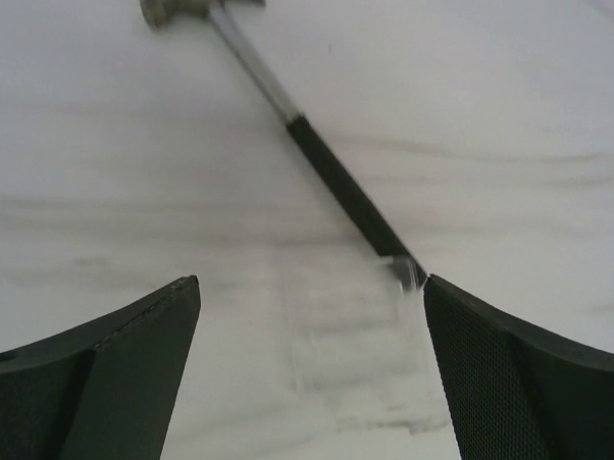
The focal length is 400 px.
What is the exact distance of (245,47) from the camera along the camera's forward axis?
0.26 meters

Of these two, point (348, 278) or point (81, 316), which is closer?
point (81, 316)

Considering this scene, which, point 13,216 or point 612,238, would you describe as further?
point 612,238

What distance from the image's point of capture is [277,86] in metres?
0.27

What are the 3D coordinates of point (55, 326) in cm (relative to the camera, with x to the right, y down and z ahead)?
(-13.0, 5.0, 20.5)

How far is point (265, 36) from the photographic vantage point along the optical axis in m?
0.28

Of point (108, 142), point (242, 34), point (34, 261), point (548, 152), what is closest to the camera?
point (34, 261)

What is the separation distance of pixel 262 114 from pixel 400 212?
4.52 inches

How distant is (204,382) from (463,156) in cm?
24.2

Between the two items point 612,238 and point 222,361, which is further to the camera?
point 612,238

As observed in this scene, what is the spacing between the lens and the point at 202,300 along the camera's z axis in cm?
22.9

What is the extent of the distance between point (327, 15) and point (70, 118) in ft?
0.62

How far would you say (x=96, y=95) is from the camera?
235 millimetres

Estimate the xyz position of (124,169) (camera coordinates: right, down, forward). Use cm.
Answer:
(-10.5, -3.5, 23.1)

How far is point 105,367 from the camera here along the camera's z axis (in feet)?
0.28

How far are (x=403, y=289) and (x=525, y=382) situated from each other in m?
0.19

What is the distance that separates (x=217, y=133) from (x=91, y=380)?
195 millimetres

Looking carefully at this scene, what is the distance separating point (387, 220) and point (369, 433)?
0.14 m

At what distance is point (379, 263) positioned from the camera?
0.864 feet

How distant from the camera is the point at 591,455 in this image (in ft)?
0.21

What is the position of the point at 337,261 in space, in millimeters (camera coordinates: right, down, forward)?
(19, 20, 257)

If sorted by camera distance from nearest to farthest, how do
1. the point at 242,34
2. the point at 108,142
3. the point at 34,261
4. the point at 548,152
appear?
the point at 34,261, the point at 108,142, the point at 242,34, the point at 548,152

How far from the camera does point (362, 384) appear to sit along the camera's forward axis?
24.5 cm
